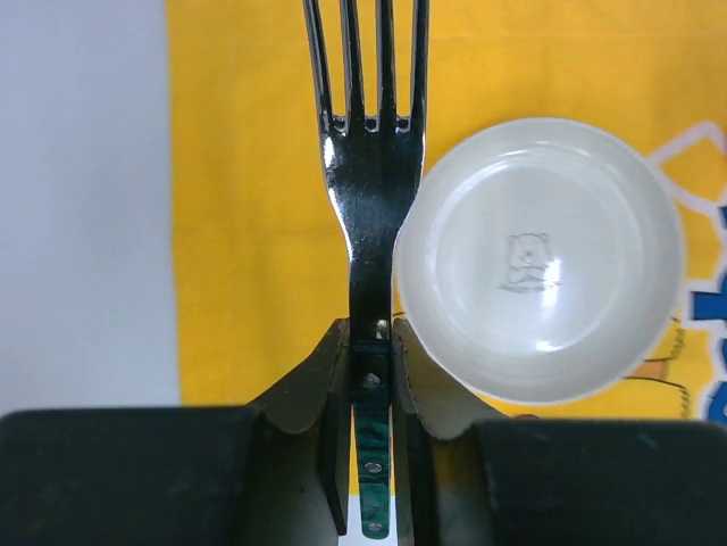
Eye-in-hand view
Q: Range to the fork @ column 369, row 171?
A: Roughly 11.3 centimeters from the viewpoint.
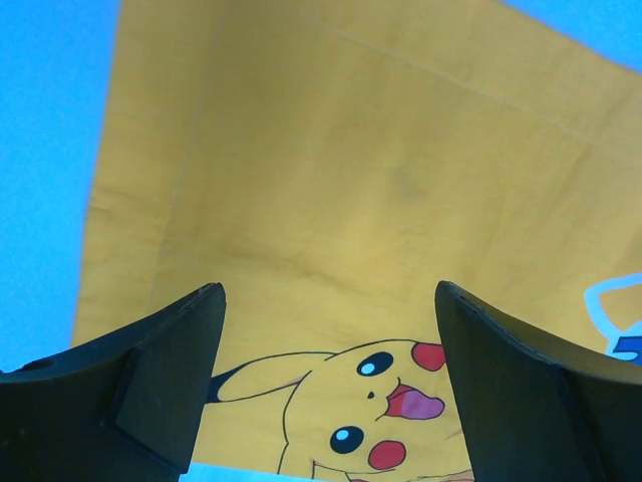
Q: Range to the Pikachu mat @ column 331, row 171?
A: Roughly 23.5 centimeters from the viewpoint.
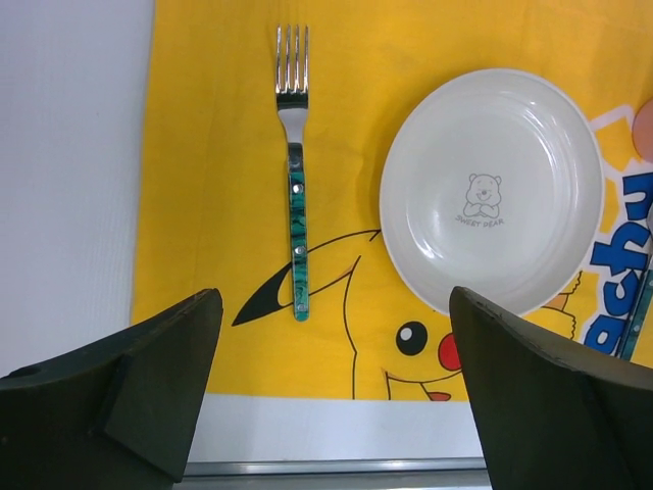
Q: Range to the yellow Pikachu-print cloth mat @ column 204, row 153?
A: Roughly 28.4 centimeters from the viewpoint.
